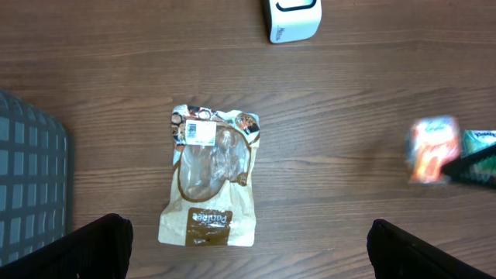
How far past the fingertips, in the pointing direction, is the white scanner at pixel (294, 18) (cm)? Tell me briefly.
39.8 cm forward.
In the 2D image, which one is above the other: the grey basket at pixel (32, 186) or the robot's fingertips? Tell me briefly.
In the 2D image, the grey basket at pixel (32, 186) is above the robot's fingertips.
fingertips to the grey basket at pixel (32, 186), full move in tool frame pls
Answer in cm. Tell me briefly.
You'd move 26.6 cm left, 11.2 cm down and 17.7 cm forward.
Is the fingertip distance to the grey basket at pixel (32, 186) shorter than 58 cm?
Yes
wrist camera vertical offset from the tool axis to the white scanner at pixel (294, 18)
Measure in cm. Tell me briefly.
Offset is 7.1 cm up.
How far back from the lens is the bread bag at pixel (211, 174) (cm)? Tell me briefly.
It's 42.2 cm away.
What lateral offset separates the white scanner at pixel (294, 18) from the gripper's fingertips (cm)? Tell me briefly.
Roughly 7.5 cm right.
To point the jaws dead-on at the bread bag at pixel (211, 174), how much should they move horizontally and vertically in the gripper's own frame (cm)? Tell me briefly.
Shift 6.5 cm left and 16.5 cm down.
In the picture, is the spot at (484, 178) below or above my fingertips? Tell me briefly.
In the picture, the spot at (484, 178) is above the fingertips.
